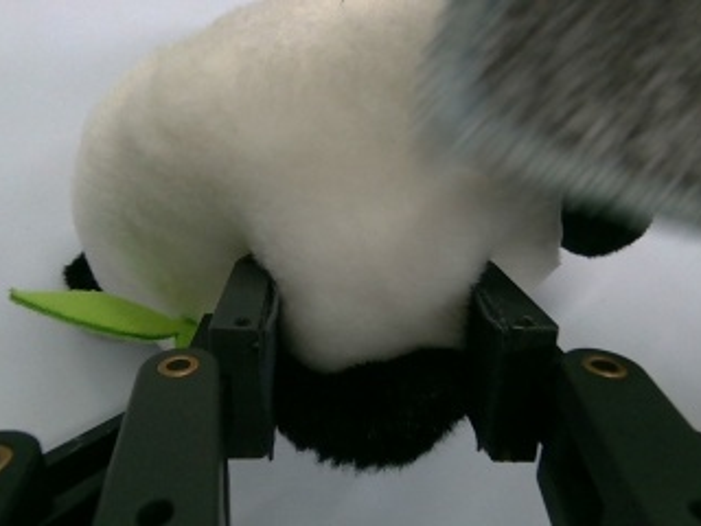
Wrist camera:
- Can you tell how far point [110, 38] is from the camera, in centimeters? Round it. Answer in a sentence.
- From the viewpoint of this photo, point [110, 38] is 22 centimeters away.
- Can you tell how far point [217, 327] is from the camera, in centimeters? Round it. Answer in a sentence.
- From the viewpoint of this photo, point [217, 327] is 7 centimeters away.
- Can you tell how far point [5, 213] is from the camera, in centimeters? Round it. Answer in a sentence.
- From the viewpoint of this photo, point [5, 213] is 16 centimeters away.
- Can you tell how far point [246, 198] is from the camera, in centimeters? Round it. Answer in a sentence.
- From the viewpoint of this photo, point [246, 198] is 9 centimeters away.
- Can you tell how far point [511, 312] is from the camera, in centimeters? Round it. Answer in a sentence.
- From the viewpoint of this photo, point [511, 312] is 8 centimeters away.
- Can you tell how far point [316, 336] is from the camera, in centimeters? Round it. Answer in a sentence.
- From the viewpoint of this photo, point [316, 336] is 9 centimeters away.
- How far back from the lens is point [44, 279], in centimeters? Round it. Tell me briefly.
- The scene depth at point [44, 279] is 15 centimeters.
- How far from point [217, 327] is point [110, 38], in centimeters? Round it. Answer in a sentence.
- Measured point to point, point [110, 38] and point [217, 327] are 22 centimeters apart.
